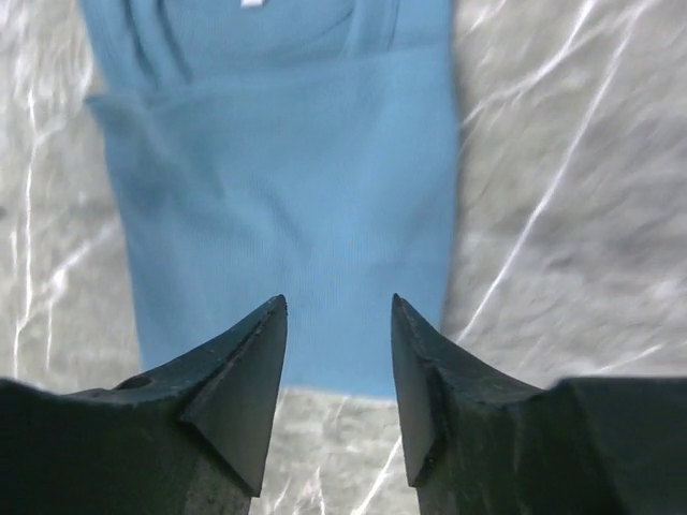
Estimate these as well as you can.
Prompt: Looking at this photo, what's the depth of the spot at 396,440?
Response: 10.2 inches.

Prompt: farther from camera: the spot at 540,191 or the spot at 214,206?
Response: The spot at 214,206.

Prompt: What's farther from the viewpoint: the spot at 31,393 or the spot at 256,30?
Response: The spot at 256,30.

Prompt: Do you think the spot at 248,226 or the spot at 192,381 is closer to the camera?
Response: The spot at 192,381.

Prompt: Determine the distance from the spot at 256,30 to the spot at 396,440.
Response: 9.6 inches.

